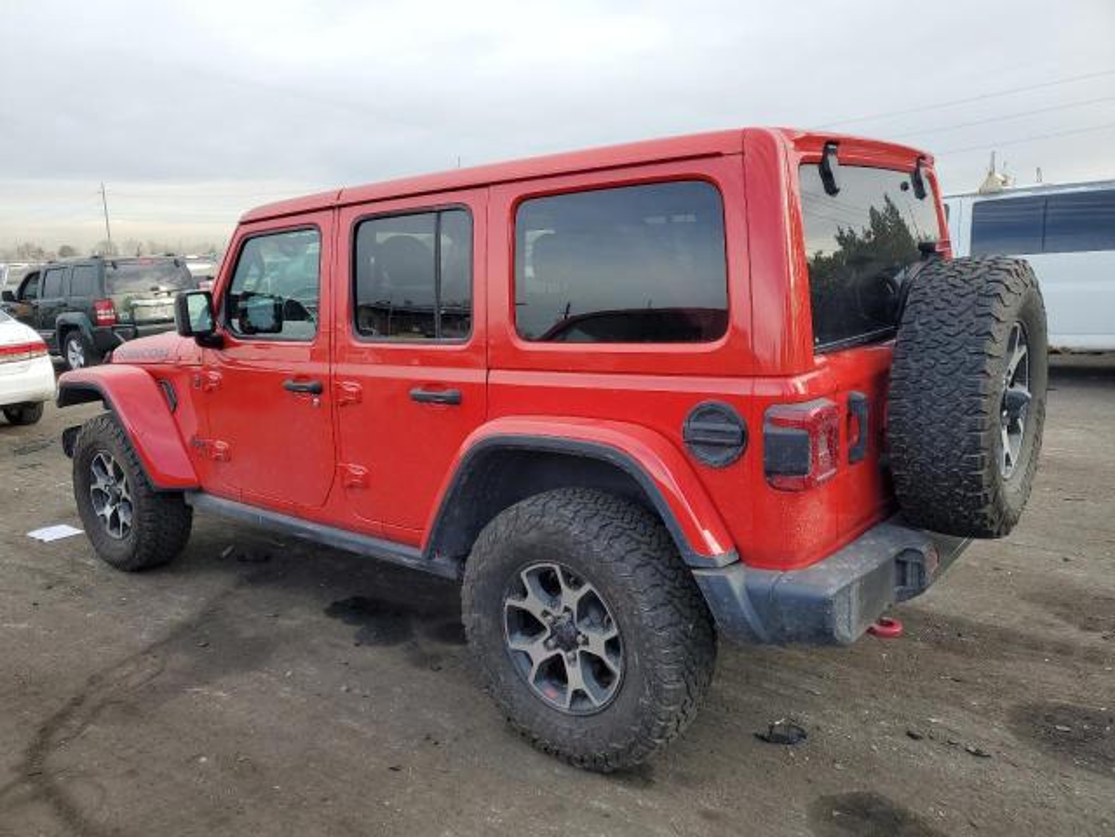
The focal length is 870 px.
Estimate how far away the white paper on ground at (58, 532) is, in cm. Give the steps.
Edge pixels: (31, 538), (77, 527)
True span ≈ 29.7 cm
Span in the image = √((77 − 31)² + (538 − 527)²) = 47 px
Distance from the camera = focal length × true span ÷ span in the image = 870 × 29.7 ÷ 47 = 549.8 cm
